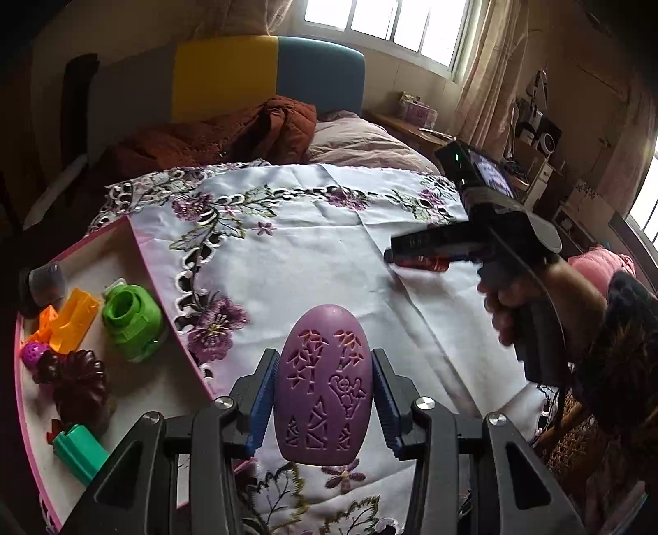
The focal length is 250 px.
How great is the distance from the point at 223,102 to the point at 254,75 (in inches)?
6.00

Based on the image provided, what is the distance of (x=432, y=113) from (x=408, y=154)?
3.102 ft

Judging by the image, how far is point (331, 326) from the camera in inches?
4.28

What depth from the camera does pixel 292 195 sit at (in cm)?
36.0

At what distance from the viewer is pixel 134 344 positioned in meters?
0.14

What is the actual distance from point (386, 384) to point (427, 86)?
174.2cm

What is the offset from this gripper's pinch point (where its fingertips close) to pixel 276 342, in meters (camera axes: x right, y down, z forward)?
(-0.037, 0.009, 0.068)

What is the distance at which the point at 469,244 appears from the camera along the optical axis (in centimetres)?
16.4

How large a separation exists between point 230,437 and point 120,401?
153 mm

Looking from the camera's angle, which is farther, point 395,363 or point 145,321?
point 395,363

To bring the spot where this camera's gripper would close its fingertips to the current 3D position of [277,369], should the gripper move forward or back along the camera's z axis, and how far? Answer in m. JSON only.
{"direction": "back", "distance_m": 0.027}

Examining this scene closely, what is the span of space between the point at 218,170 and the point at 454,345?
44.6 cm

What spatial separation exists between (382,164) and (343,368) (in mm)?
624

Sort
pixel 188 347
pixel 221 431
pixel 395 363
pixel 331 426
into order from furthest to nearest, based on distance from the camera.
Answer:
pixel 395 363 → pixel 188 347 → pixel 331 426 → pixel 221 431

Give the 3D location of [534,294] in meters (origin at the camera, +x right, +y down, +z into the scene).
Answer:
(0.151, 0.005, 0.135)

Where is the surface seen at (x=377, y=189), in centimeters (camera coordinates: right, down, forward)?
(9.9, -17.9, 43.3)

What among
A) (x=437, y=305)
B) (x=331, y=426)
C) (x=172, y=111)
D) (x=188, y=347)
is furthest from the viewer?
(x=172, y=111)

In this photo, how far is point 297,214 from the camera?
0.33m

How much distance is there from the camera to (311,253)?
0.918ft

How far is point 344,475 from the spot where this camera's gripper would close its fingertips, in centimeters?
9.1

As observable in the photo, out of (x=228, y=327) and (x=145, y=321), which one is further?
(x=228, y=327)

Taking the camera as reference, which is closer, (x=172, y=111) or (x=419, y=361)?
(x=419, y=361)

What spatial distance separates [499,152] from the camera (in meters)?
1.24

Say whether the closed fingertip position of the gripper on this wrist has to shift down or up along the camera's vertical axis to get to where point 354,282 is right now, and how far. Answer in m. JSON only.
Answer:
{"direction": "up", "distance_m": 0.040}

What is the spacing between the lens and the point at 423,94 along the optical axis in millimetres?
1133

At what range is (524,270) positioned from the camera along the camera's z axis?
0.424 ft

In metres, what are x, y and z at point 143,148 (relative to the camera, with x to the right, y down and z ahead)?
(-0.500, -0.386, 0.491)
